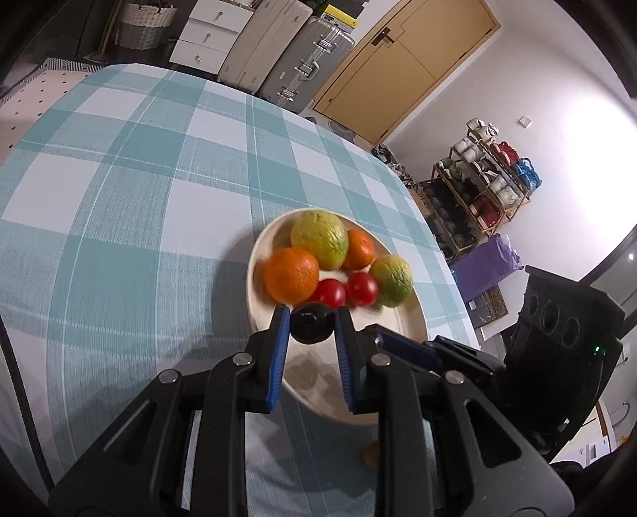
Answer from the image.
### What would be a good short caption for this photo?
Gripper picking from a fruit plate

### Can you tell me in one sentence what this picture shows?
A black gripper with blue-edged fingers holds a dark round item over a plate of colorful produce on a checked tablecloth, with suitcases, a door and a shoe rack in the background.

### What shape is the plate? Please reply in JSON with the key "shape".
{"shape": "round"}

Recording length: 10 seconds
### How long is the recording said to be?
10 seconds

### From the camera's point of view, is the cream plate at x=318, y=379 more than 40 cm away? (yes/no)
No.

### Determine the distance from the dark plum at x=311, y=327 to the cream plate at x=318, y=379. Report lengths in centimetres. Just the number.
10.3

### Between the dark plum at x=311, y=327 and the shelf rack at x=486, y=186, what's closest to the camera?
dark plum

### Is the table at x=119, y=191 farther from the camera than pixel x=438, y=107? (yes/no)
No.

